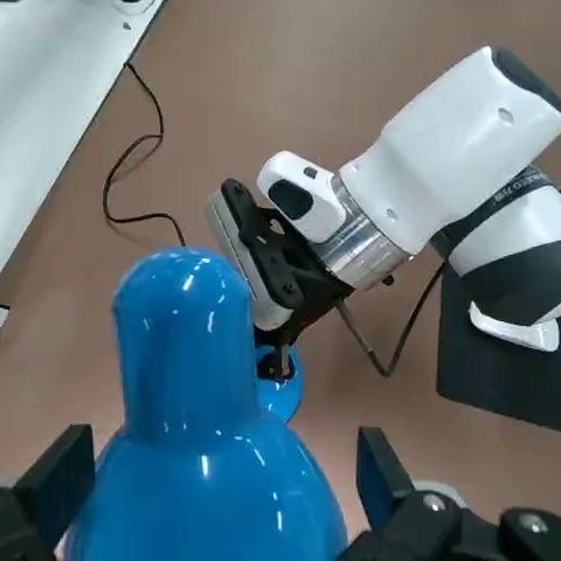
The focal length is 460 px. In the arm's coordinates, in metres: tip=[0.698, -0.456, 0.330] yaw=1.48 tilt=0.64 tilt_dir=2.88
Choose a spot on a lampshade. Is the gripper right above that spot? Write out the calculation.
Lampshade: pixel (210, 469)
Where the gripper would land: (228, 434)
Error right in the image ~ -0.006 m
Error up in the image ~ -0.013 m
Image right, in the arm's axes = (cos(yaw), sin(yaw)) = (cos(1.48), sin(1.48)) = (0.091, 0.996)
Image up, in the arm's axes = (-sin(yaw), cos(yaw)) = (-0.996, 0.091)
Move = error right * image right + error up * image up = -0.006 * (0.091, 0.996) + (-0.013) * (-0.996, 0.091) = (0.012, -0.007) m
Target = tip + move = (0.698, -0.456) + (0.012, -0.007) = (0.710, -0.463) m
Distance to move = sqrt(0.012**2 + (-0.007)**2) = 0.014 m
Lined up (within 0.02 m)? 0.014 < 0.02, so yes
